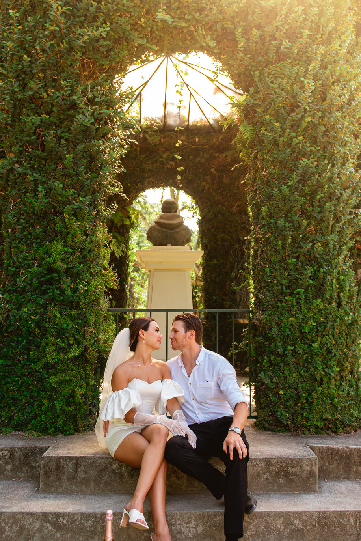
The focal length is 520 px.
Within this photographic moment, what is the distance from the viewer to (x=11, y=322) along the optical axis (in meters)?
4.18

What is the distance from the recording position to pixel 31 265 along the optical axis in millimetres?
4194

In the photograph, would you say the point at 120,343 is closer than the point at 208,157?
Yes

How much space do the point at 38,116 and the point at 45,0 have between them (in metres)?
0.96

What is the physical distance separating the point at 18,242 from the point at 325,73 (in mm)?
2923

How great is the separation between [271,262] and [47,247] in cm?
183

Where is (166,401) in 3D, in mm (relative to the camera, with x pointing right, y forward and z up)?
(-93, 3434, -851)

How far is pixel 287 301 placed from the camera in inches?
166

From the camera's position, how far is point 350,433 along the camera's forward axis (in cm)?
431

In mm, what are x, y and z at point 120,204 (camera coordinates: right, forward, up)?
(-1100, 9298, 1195)

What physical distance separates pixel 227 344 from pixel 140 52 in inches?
224

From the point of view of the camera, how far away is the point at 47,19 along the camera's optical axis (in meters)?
4.14

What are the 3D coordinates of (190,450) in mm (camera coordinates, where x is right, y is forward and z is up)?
(59, 3212, -1087)

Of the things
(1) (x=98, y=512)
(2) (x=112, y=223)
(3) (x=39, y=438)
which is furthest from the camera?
(2) (x=112, y=223)

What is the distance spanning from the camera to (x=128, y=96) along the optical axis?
14.7 feet

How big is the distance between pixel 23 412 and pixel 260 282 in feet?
7.22

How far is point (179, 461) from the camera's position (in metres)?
3.17

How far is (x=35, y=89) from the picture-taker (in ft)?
13.6

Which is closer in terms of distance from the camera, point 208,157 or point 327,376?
point 327,376

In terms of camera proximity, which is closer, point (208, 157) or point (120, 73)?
point (120, 73)

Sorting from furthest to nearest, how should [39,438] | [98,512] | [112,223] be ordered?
[112,223], [39,438], [98,512]

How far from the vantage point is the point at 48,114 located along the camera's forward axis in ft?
13.9

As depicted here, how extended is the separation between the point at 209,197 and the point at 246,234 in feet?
3.21
